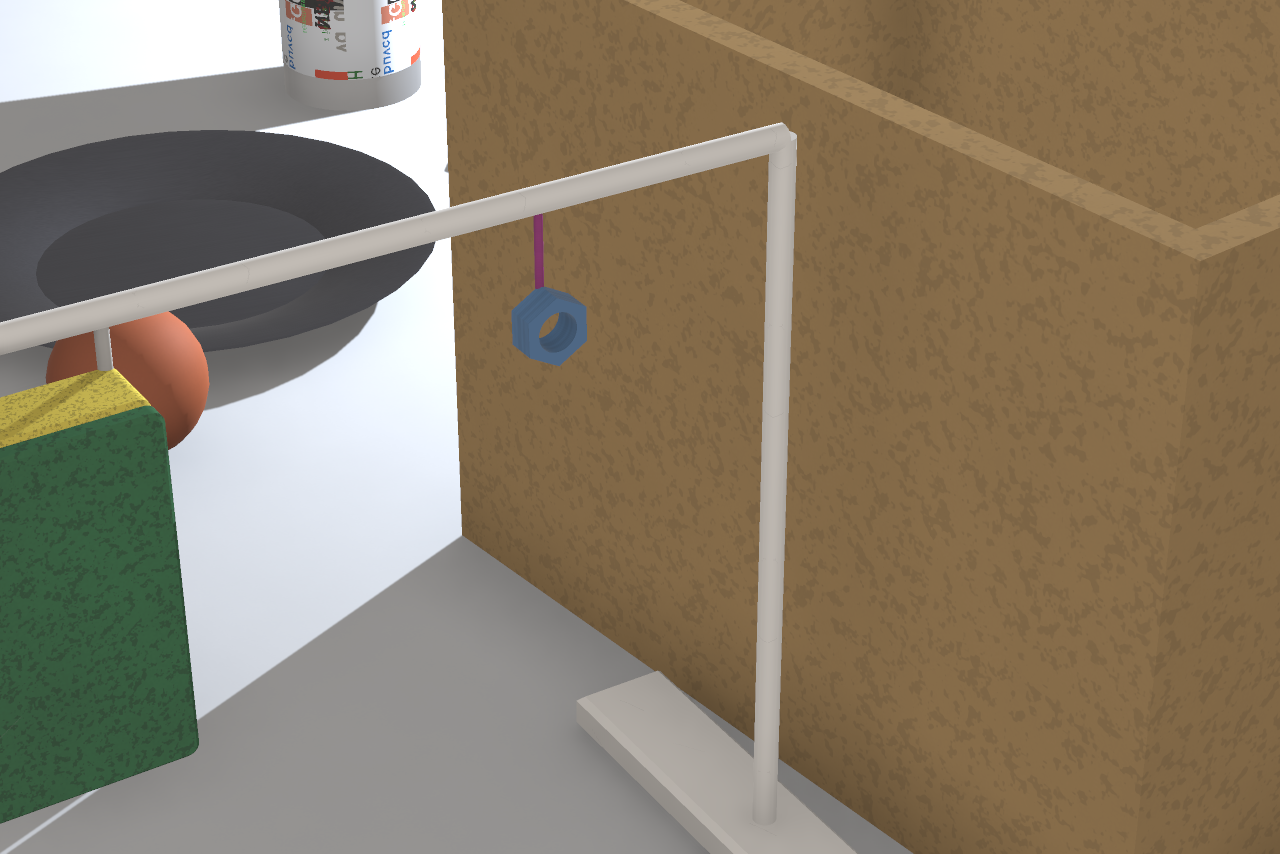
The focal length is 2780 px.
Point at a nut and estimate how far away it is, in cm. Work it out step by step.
Position in the image: (562, 333)
Edges: (522, 352), (575, 299)
Size in pixels = sqrt((575 - 522)^2 + (352 - 299)^2) = 75 px
Real size: about 1.8 cm
Depth = focal length * real size / size in pixels = 2780 * 1.8 / 75 = 66.7 cm
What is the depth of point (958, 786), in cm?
76.9
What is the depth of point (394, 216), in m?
1.133
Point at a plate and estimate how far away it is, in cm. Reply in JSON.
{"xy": [200, 223], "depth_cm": 114.9}
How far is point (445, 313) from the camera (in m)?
1.087
